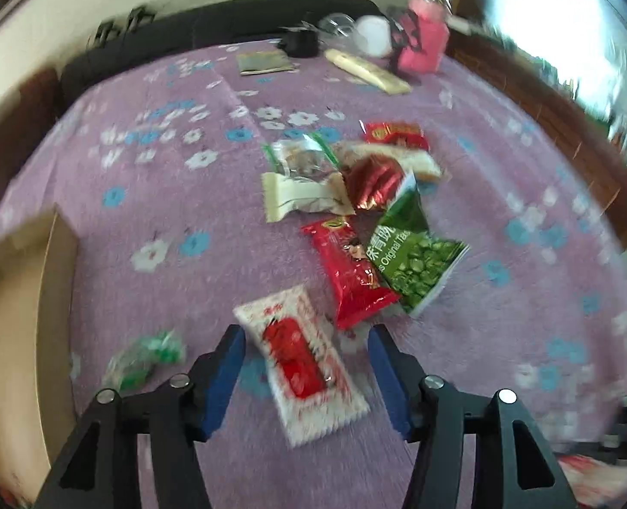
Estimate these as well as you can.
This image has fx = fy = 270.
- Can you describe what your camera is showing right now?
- Two dark gripper fingers with blue pads reach over a table with a purple floral cloth, where several small wrapped snacks are scattered.
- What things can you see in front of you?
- Wrapped snacks, a box, a pink bottle, a floral cloth
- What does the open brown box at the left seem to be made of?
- Cardboard
- The green-wrapped snack at pixel (147, 357) is it farther from camera than the spot at (481, 158)? Answer yes or no.
- no
- For the spot at (258, 467) and the spot at (276, 219), whose distance to the camera is larger? Tell me briefly.
- The spot at (276, 219) is the more distant one.
- Camera distance of the white-and-red packet at pixel (301, 366)? Round it. Tell me briefly.
- Roughly 12 cm from the viewpoint.
- Which one is deeper in the image, the spot at (165, 391) or the red packet at pixel (350, 277)? Tell me briefly.
- That's the red packet at pixel (350, 277).
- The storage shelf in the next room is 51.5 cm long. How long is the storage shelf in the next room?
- The storage shelf in the next room is 51.5 cm long.
